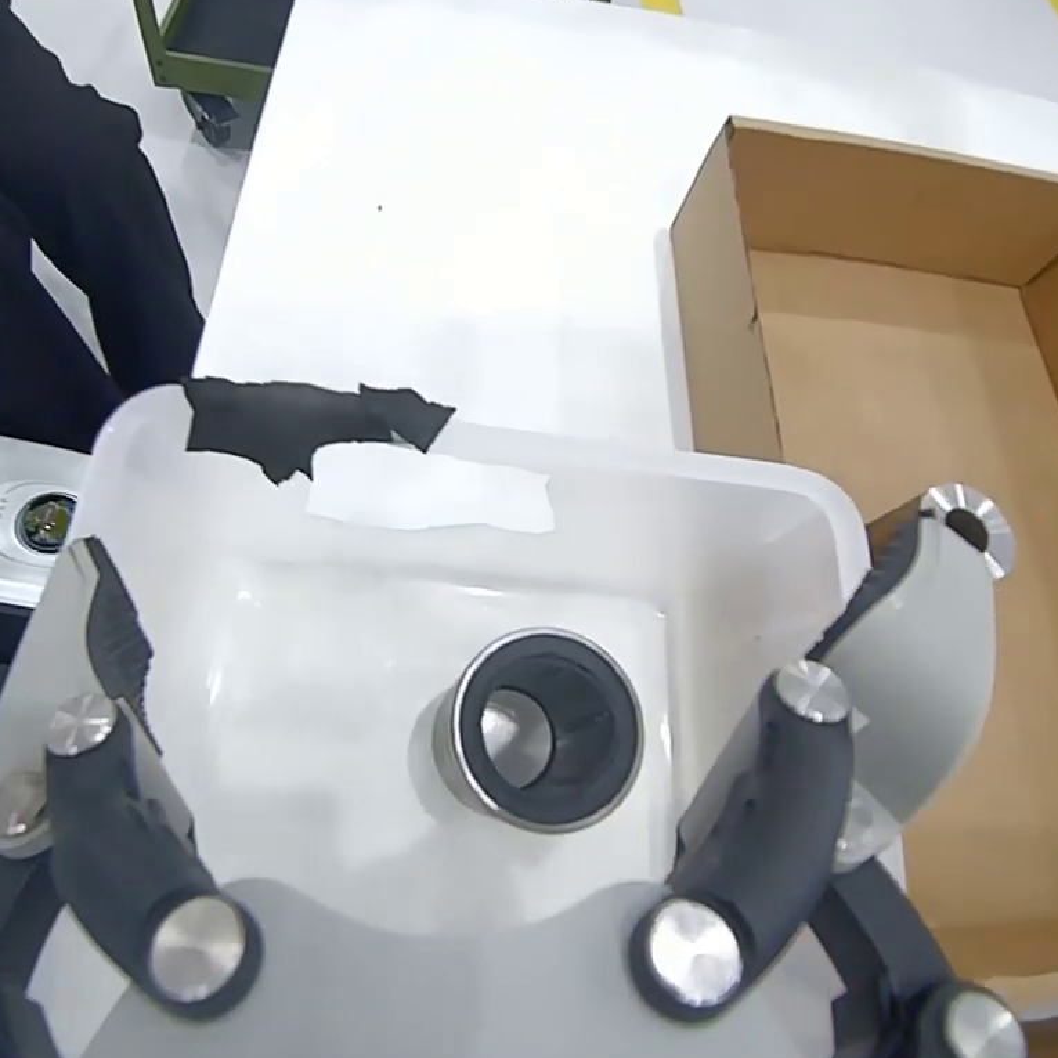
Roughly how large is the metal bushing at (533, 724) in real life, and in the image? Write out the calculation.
Real size ~ 5.3 cm
Endpoints: (449, 688), (637, 770)
Size in pixels = sqrt((637 - 449)**2 + (770 - 688)**2) = 205 px
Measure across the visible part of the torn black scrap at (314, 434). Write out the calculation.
Real size ~ 6.3 cm
Endpoints: (191, 427), (433, 441)
Size in pixels = sqrt((433 - 191)**2 + (441 - 427)**2) = 242 px
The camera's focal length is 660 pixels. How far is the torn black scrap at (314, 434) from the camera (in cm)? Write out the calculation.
Distance from the camera = focal length * real size / size in pixels = 660 * 6.3 / 242 = 17.2 cm
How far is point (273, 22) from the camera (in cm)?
106.1
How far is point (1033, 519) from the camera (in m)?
0.289
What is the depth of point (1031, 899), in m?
0.226
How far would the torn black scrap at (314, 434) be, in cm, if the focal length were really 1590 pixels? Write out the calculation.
Distance from the camera = focal length * real size / size in pixels = 1590 * 6.3 / 242 = 41.4 cm
